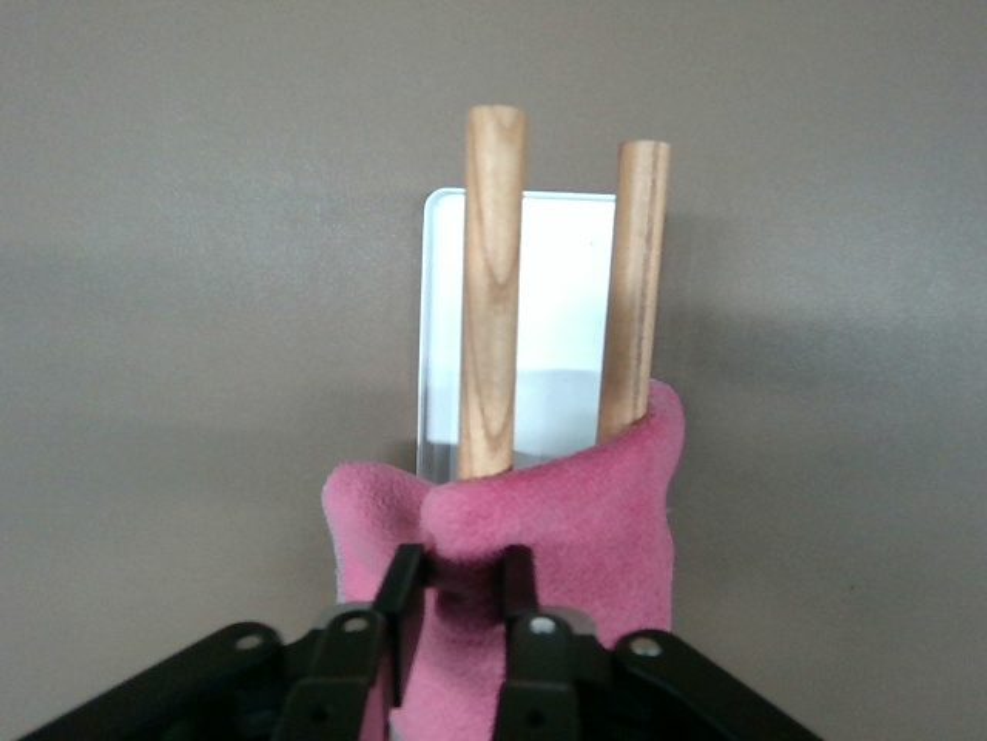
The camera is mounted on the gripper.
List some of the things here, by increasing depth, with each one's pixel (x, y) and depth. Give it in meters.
wooden stick: [495, 153], 0.140 m
wooden stick: [639, 218], 0.173 m
white plastic tray: [565, 260], 0.272 m

